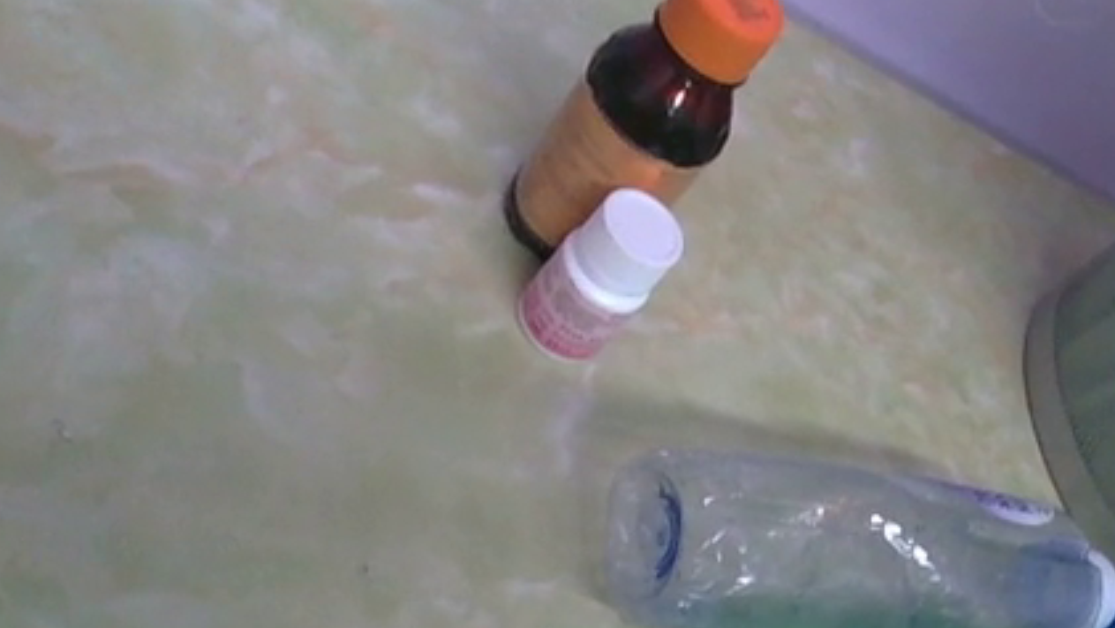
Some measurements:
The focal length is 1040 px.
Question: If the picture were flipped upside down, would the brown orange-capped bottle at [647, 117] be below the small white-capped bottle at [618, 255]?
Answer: yes

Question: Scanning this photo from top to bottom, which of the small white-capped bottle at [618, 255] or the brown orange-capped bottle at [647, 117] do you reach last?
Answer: the small white-capped bottle

